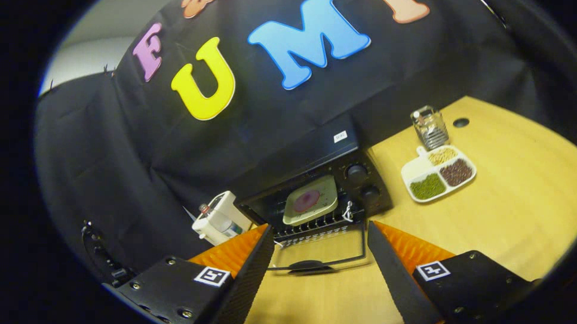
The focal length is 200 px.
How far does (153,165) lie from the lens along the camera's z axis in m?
0.903

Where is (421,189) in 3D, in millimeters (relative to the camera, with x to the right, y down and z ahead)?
(275, 73, 329)

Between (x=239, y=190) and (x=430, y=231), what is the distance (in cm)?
46.0

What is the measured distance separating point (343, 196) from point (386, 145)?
0.316m

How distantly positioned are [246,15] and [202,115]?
1.593ft

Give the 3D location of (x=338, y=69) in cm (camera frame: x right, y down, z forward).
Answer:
(15.0, -32.7, 52.0)

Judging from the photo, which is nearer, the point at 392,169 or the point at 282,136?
the point at 392,169

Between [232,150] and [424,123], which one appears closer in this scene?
[424,123]

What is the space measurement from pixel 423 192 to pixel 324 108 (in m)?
0.427

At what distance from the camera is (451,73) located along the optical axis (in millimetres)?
400

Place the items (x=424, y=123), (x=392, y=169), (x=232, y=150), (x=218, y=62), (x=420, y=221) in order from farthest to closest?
(x=232, y=150)
(x=218, y=62)
(x=392, y=169)
(x=424, y=123)
(x=420, y=221)

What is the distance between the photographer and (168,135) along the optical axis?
2.724ft

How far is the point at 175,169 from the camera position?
902 mm

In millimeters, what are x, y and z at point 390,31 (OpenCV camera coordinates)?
(302, -458, 400)

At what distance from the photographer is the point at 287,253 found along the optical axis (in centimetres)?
41.3

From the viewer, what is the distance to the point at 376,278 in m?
0.242

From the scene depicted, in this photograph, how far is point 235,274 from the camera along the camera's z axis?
8.2cm

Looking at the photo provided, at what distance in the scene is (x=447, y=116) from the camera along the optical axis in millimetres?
458

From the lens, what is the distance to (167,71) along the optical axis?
676 mm

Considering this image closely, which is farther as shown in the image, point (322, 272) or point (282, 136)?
point (282, 136)

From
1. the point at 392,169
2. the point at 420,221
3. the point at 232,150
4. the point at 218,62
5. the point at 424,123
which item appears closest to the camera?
the point at 420,221

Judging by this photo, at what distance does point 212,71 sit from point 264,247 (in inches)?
28.85

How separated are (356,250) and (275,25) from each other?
735mm
